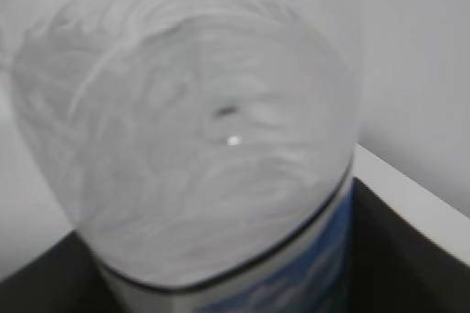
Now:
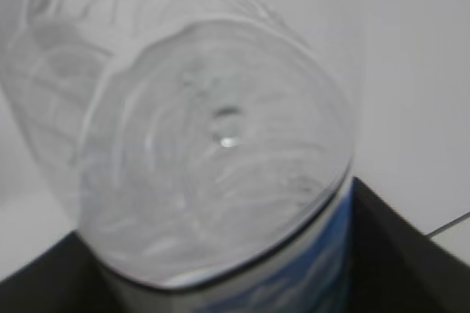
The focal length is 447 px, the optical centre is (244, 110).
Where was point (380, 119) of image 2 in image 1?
[423, 98]
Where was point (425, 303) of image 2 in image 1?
on the gripper
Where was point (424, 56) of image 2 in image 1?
[440, 21]
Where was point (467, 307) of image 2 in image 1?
on the gripper
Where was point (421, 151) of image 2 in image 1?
out of view
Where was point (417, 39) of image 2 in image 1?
[426, 8]
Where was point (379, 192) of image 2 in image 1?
[452, 169]
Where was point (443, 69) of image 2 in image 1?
[465, 27]
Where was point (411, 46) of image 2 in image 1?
[423, 18]
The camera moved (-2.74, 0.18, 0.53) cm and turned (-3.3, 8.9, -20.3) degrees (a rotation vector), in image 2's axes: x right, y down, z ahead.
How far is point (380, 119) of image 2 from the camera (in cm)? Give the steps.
Same point in image 1: (423, 98)
Lens distortion: small
Corrected for the turn = (423, 98) rotated by (3.3, -8.9, 20.3) degrees = (346, 122)
Parallax in x = 346 - 380 = -34 px
Pixels from centre = 346 - 244 = 102 px
Depth = (focal length * move right - pixels from centre * move ahead) / parallax = (447 * (-2.74) - 102 * 0.53) / (-34) = (-1224.78 - 54.06) / (-34) = -1278.84 / (-34) = 37.6 cm
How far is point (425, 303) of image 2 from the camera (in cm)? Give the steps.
Same point in image 1: it moves with the camera, so can't triangulate
Depth by eye: about 6.6 cm
